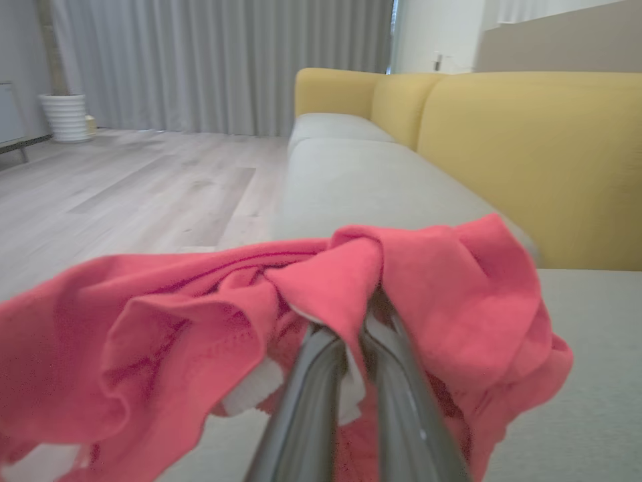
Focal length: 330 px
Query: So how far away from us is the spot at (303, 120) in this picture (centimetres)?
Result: Approximately 227.3 cm.
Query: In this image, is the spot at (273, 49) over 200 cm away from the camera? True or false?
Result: true
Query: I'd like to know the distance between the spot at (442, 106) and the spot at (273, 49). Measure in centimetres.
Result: My estimate is 266.8 cm.
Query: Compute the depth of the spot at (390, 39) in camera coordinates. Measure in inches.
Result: 132.4 in or so.
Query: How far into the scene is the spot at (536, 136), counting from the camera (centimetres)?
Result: Roughly 74.2 cm from the viewpoint.
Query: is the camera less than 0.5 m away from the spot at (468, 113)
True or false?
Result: false
